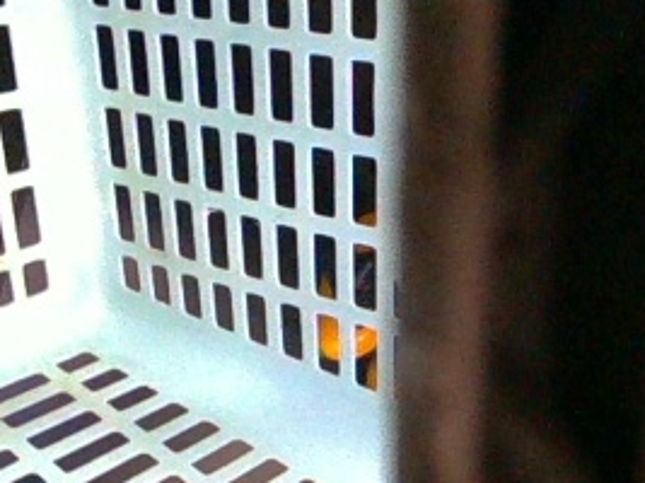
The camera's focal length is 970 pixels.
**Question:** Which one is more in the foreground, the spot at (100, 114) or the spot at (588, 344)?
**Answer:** It looks like the spot at (588, 344) is nearer.

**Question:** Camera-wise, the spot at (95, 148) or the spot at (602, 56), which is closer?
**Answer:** The spot at (602, 56) is closer.

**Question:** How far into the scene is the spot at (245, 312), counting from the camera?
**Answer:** 11.0 inches from the camera.

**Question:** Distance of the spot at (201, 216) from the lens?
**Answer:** Maybe 11.0 inches.

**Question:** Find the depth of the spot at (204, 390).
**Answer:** Maybe 11.2 inches.

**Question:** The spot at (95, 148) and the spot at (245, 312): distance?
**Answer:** They're about 2.6 inches apart.

